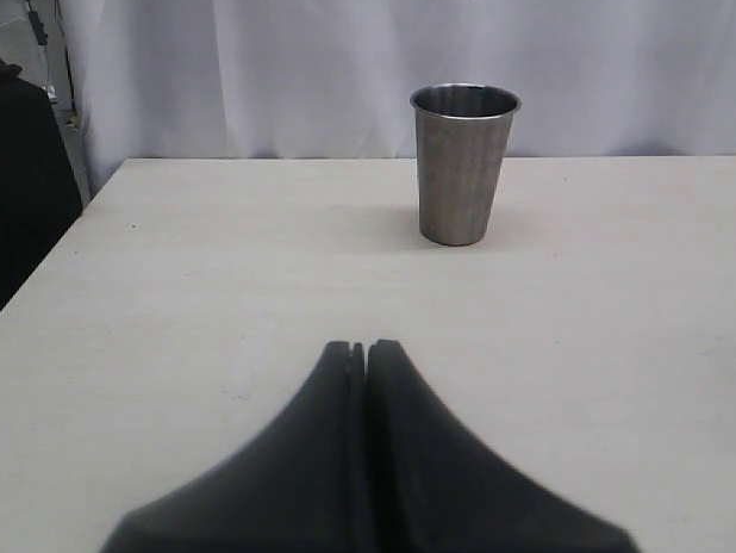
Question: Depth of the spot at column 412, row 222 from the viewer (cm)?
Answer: Depth: 55.4cm.

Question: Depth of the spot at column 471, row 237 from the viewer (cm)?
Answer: Depth: 51.6cm.

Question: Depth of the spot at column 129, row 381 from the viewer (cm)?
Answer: Depth: 38.1cm.

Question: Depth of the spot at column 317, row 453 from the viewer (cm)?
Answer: Depth: 7.7cm.

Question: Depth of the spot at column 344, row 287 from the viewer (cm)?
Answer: Depth: 46.5cm.

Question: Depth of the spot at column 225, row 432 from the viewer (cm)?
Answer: Depth: 34.6cm.

